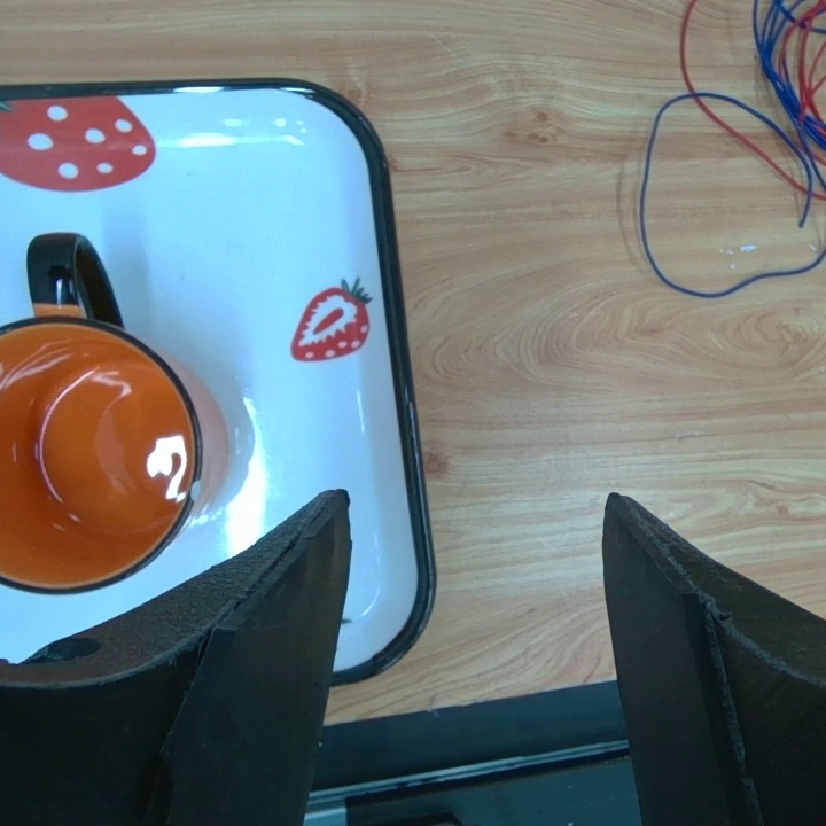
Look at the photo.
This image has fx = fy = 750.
[request] With sorted(objs, key=lambda o: o.x), would the orange mug at (63, 451) appear before or after a detection at the image's centre column?
[reply] before
[request] Gust hitting the white strawberry-print tray at (252, 155) on its outward-facing side: would it move left or right in the photo?
[reply] right
[request] A gripper heading camera-right to come level with the orange mug at (63, 451) halts here. Which error is this, overshot or stopped short?
[reply] overshot
